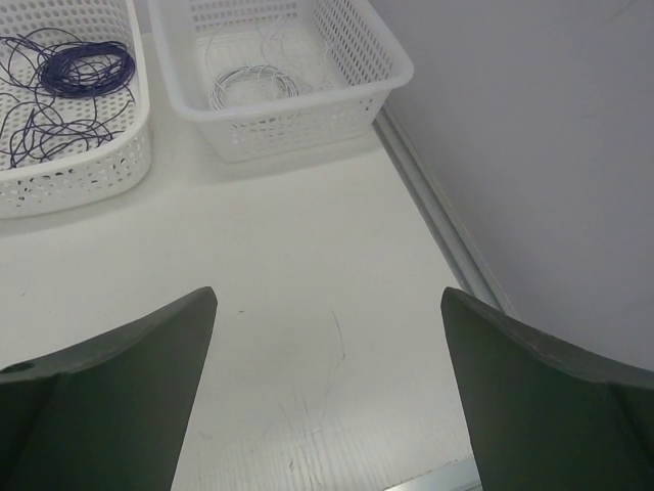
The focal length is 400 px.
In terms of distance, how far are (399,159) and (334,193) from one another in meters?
0.106

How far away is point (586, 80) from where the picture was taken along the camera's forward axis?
299mm

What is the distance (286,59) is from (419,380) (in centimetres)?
49.5

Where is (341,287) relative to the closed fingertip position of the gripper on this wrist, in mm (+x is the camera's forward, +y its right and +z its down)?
(254, 15, 20)

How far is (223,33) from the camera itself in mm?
626

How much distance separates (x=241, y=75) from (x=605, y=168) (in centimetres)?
47.5

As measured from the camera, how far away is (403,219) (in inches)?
17.86

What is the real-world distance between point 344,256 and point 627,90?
10.59 inches

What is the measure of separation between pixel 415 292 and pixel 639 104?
9.11 inches

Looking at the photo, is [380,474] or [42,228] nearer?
[380,474]

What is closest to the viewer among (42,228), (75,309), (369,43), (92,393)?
(92,393)

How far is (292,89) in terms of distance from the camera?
559 mm

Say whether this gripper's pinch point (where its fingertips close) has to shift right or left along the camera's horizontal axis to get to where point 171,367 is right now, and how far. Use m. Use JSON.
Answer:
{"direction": "left", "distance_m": 0.042}

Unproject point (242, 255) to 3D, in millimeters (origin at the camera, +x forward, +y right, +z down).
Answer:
(420, -90, 5)

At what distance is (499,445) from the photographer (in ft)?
0.321

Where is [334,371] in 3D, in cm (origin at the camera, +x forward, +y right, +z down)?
(35.9, 0.6, 10.9)

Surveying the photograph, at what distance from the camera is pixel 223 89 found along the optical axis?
0.553 metres

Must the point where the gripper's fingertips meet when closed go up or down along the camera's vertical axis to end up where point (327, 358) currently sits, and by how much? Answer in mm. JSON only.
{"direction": "down", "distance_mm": 81}

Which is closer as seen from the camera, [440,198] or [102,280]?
[102,280]

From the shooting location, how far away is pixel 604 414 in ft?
0.198

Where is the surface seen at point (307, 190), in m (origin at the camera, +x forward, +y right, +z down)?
(0.471, -0.025, -0.071)

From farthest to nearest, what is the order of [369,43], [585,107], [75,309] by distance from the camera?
[369,43] → [75,309] → [585,107]

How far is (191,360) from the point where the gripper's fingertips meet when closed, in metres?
0.051

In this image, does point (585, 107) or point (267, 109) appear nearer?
point (585, 107)

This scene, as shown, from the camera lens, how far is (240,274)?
40.7 cm

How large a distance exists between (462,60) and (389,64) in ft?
0.273

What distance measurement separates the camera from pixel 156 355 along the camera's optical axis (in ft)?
0.329
